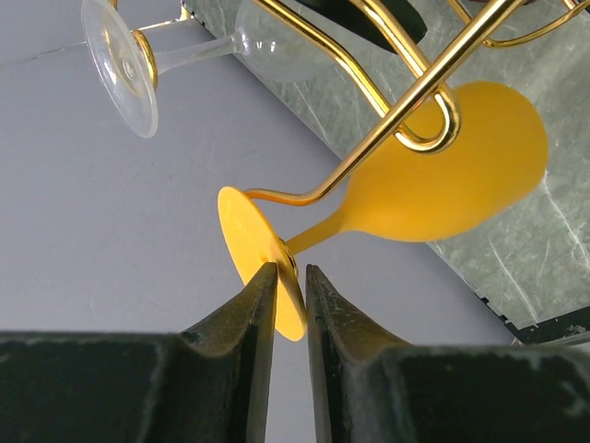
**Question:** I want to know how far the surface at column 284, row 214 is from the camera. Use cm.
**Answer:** 46.8cm.

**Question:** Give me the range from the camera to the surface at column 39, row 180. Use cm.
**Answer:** 41.1cm.

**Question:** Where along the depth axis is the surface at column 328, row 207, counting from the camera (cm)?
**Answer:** 49.1cm.

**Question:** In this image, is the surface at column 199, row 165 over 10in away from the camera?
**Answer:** Yes.

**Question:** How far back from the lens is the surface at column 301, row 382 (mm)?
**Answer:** 371mm.

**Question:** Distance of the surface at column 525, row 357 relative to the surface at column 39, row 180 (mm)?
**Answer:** 495mm.

